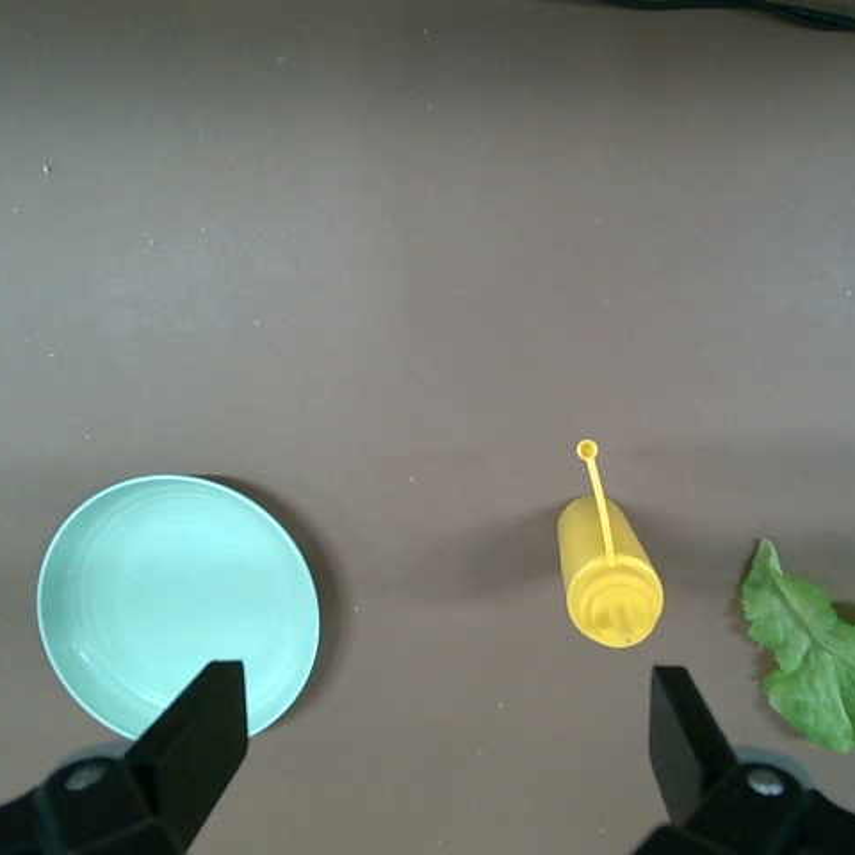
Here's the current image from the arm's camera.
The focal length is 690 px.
Which half of a mirrored copy of this photo contains the yellow squeeze bottle at <615, 597>, left or right?
left

If the yellow squeeze bottle at <615, 597> had been mistakenly moved to exactly where the leaf at <854, 684> is, which way would it need to go back in the image, left or right?
left

To look directly at the leaf at <854, 684>, should a person facing the camera head-on turn left or right?
left

